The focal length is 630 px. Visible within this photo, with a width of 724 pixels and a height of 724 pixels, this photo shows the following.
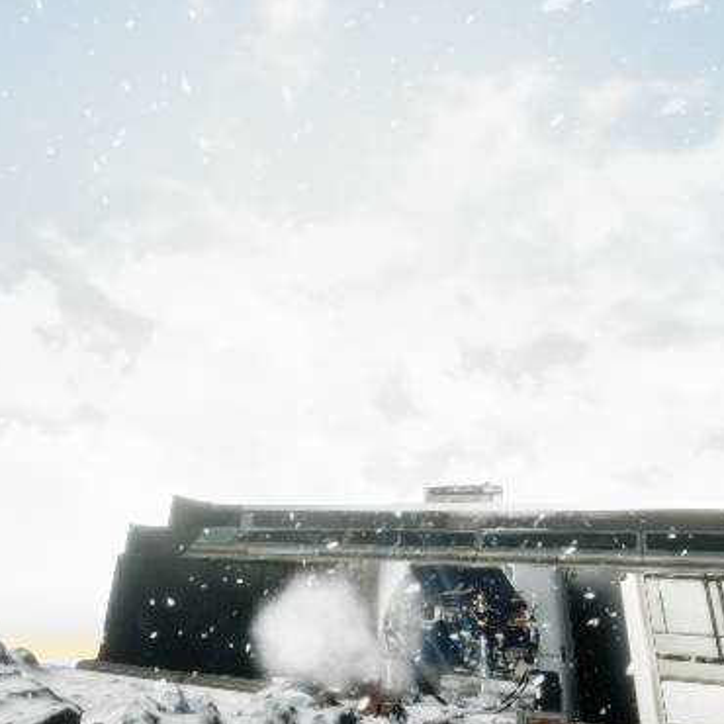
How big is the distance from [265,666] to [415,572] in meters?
7.89

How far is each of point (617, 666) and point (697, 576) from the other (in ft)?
7.89

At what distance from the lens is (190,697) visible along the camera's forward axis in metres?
15.1

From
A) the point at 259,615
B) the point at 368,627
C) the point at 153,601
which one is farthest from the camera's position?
the point at 153,601

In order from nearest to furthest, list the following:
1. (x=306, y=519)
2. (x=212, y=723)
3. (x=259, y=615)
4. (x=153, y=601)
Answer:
(x=212, y=723)
(x=259, y=615)
(x=153, y=601)
(x=306, y=519)

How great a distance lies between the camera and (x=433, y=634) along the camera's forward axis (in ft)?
80.9

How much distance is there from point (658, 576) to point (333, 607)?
7502 mm

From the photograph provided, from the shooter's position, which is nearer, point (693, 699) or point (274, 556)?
point (693, 699)

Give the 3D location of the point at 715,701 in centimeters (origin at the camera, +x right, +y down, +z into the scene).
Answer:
(640, 610, 1289)

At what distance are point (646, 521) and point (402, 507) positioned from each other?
6.65 m

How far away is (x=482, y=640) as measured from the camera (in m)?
21.3

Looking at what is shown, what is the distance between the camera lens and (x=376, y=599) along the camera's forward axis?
1564 centimetres

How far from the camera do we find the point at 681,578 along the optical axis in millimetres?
13630

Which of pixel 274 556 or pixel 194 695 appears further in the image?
pixel 274 556

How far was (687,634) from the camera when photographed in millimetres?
13334

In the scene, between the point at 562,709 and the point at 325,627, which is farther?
the point at 325,627

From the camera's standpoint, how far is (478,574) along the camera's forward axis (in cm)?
2236

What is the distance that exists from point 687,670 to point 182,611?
12.1m

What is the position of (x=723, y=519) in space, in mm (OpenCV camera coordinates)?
(8377, 3564, 15872)

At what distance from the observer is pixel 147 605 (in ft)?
60.8

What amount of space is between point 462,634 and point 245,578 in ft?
26.1

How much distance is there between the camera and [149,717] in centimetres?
1187

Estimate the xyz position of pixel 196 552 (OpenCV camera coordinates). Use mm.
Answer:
(-4896, 5426, 18894)
